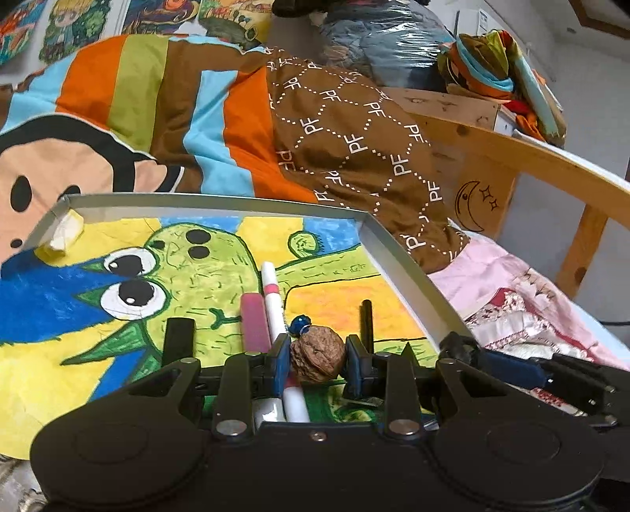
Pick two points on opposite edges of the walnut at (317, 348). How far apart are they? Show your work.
Physical size: about 2.8 cm
Endpoints: (317, 325), (317, 382)
Apparent size = 382 - 325 = 57 px
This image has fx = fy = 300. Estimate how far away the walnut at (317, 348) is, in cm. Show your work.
Depth = focal length * physical size / apparent size = 300 * 2.8 / 57 = 14.7 cm
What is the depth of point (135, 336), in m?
0.171
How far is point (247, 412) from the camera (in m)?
0.066
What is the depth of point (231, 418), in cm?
6.3
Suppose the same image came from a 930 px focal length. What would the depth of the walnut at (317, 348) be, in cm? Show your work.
Depth = focal length * physical size / apparent size = 930 * 2.8 / 57 = 45.7 cm
